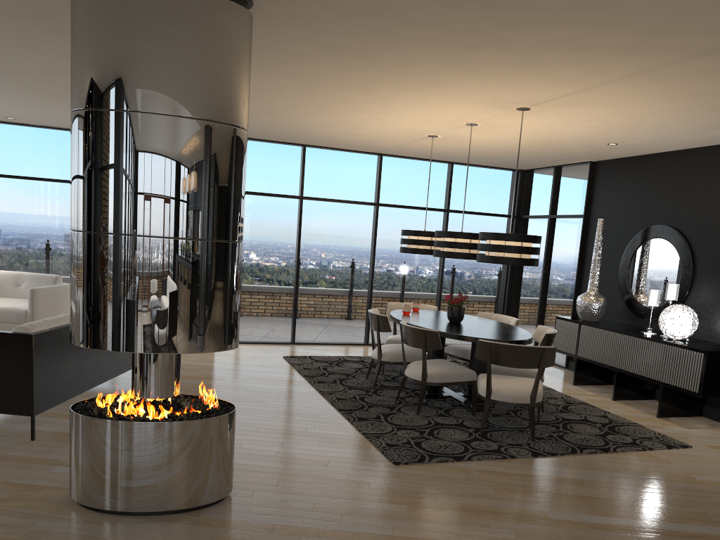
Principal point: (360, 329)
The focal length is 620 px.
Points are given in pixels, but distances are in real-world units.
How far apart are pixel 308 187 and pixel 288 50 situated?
4424mm

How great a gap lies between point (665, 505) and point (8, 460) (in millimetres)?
4195

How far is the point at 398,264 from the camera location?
29.8 feet

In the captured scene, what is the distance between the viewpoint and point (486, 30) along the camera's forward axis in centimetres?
344

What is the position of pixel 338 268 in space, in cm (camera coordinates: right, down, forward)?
(-30, -87, 880)

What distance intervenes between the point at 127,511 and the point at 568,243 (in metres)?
6.88

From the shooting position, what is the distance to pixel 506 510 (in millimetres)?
3734

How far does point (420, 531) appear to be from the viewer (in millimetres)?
3374

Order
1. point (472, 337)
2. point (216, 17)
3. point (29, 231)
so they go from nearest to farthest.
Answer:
point (216, 17), point (472, 337), point (29, 231)

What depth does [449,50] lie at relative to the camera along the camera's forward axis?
3.85 m

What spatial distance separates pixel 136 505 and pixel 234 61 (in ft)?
7.74

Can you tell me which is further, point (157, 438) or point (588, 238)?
point (588, 238)

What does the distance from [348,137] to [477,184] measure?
2587mm

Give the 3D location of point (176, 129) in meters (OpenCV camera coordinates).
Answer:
(-0.90, -0.98, 3.04)

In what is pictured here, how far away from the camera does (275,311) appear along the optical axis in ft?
28.3

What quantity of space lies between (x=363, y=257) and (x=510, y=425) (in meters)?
4.11

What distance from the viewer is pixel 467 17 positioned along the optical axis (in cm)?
326

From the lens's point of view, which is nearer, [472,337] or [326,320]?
[472,337]

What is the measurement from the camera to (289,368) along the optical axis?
717 cm

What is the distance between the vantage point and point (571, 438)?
521cm

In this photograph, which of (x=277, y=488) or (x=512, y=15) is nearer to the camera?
(x=512, y=15)

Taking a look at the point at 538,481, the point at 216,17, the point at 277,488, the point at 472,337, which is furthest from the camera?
the point at 472,337

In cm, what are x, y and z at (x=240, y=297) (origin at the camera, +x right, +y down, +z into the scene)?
(-67, -18, 347)
